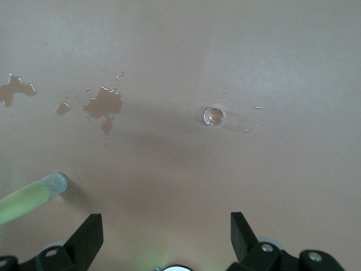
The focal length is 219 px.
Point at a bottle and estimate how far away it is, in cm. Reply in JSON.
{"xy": [28, 200], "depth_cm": 57.6}
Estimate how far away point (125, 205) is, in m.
0.692
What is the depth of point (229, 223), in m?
0.633
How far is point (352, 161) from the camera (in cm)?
53.7
